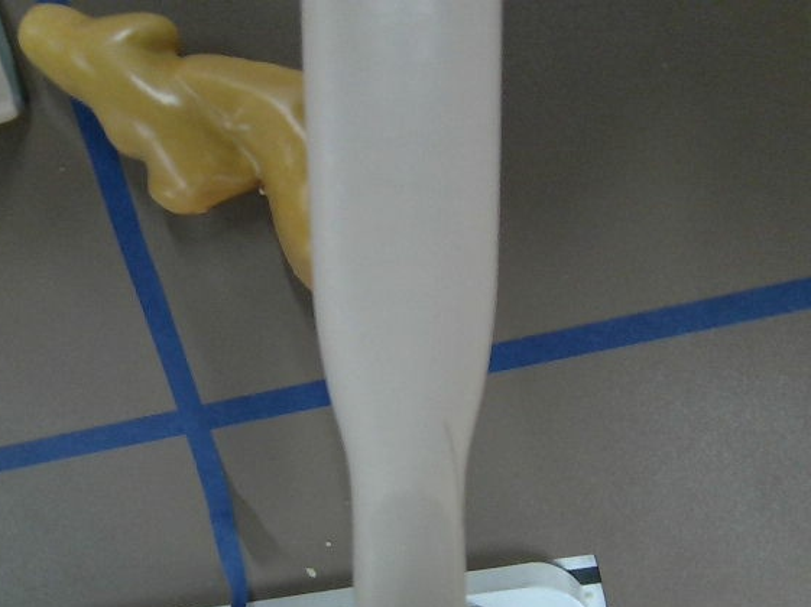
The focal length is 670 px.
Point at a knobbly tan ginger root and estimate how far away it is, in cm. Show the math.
Location: (211, 123)
Opposite edges: (149, 185), (220, 56)
Size in pixels = √((220 − 149)² + (185 − 56)²) = 147 px
Real size ≈ 4.3 cm
Depth = focal length × real size / size in pixels = 670 × 4.3 / 147 = 19.6 cm
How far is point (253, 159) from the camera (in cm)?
19.2
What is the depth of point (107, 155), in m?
0.222
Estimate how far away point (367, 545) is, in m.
0.120
